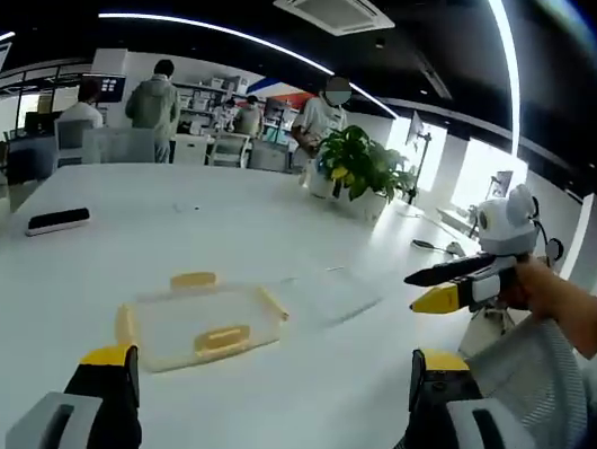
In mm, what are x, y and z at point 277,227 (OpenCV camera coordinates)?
(-50, 7, 577)

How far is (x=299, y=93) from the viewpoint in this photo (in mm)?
6359

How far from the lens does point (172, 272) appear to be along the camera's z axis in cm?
30.6

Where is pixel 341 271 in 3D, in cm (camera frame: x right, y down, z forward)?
(8.5, 9.0, 45.6)

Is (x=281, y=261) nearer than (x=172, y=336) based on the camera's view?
No

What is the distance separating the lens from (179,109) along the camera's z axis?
7.415ft

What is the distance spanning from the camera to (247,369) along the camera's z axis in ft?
0.661

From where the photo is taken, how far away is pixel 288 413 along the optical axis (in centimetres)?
16.6

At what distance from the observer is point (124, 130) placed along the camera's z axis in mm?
1024

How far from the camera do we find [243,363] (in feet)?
0.680

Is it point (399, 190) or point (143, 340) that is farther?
point (399, 190)

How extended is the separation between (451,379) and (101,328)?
0.296 meters

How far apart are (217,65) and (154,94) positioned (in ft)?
14.873

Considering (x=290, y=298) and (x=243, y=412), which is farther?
(x=290, y=298)

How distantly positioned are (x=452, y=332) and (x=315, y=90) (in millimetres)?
7256

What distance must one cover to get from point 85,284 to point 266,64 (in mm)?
6756

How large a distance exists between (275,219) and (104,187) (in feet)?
1.711

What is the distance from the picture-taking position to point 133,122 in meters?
1.948

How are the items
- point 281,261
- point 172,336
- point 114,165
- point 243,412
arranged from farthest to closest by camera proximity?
point 114,165
point 281,261
point 172,336
point 243,412

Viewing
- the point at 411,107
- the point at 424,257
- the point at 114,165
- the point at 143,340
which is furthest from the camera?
the point at 411,107

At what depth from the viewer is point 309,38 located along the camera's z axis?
12.287 feet

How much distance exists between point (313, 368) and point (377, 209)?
707mm

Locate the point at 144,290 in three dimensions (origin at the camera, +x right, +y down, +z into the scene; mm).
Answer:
(-195, 83, 251)
